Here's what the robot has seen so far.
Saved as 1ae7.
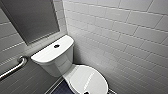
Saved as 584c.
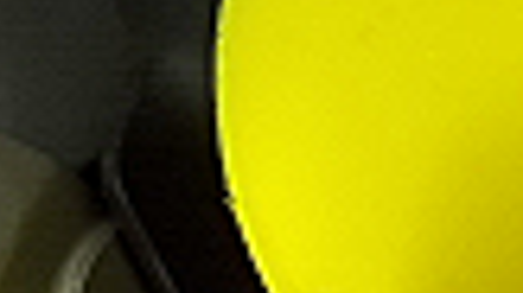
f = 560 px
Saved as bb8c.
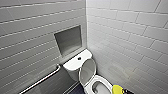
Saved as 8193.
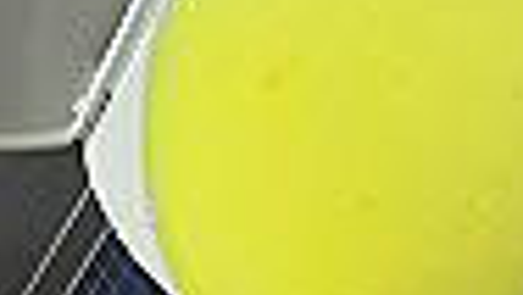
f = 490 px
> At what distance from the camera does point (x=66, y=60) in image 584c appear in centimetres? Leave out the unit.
34.9
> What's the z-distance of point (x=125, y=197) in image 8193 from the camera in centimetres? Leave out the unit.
48.4
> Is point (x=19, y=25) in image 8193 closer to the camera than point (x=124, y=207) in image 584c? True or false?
false
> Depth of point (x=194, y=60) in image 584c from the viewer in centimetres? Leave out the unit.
26.3
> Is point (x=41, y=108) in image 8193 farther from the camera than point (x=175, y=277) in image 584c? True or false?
true
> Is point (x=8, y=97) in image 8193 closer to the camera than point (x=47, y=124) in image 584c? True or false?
false
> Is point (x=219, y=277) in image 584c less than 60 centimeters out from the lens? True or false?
true
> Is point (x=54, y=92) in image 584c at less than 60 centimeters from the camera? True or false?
true
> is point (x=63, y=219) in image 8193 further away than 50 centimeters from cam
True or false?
true
